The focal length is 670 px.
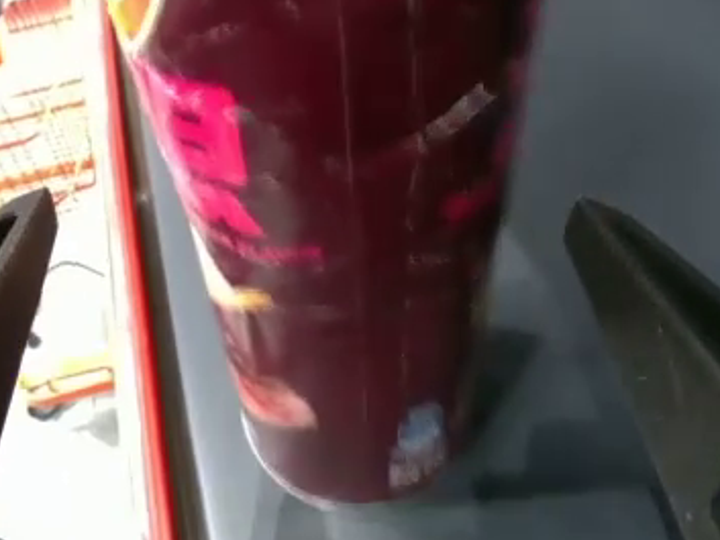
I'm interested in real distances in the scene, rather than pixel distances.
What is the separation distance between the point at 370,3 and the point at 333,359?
73 mm

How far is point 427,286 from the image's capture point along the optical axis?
0.118 metres

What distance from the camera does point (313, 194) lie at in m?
0.094

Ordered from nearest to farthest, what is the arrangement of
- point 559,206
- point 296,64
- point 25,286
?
1. point 296,64
2. point 25,286
3. point 559,206

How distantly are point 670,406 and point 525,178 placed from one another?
0.620ft

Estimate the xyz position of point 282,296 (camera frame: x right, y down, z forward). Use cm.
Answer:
(-1.4, 0.4, 11.4)

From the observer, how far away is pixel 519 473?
0.203 meters

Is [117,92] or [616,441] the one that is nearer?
[616,441]

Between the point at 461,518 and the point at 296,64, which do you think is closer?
the point at 296,64

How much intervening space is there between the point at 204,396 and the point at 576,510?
0.369 ft

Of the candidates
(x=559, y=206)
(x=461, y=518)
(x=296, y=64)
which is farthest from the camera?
(x=559, y=206)

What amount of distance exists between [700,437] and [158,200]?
0.224 metres

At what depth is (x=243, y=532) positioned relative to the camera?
189 mm

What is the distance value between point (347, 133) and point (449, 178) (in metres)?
0.020

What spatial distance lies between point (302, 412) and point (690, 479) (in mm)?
76

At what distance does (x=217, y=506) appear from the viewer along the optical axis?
7.51 inches

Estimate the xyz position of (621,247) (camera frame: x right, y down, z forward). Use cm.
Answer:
(4.0, -0.4, 11.0)

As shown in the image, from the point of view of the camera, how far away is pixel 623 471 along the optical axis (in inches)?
7.91

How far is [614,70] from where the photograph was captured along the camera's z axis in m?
0.319

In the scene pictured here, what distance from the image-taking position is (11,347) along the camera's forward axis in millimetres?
96

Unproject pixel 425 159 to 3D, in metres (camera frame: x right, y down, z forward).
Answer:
(0.009, -0.015, 0.093)

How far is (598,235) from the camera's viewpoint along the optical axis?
0.380ft

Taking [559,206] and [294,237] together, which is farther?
[559,206]
